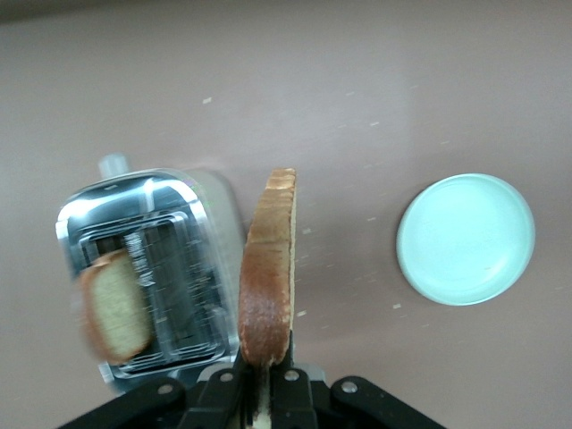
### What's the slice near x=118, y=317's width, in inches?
Somewhere near 2.5 in.

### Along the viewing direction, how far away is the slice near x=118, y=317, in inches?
The depth is 13.3 in.

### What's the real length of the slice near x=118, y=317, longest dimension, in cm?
Somewhere around 10.5 cm.

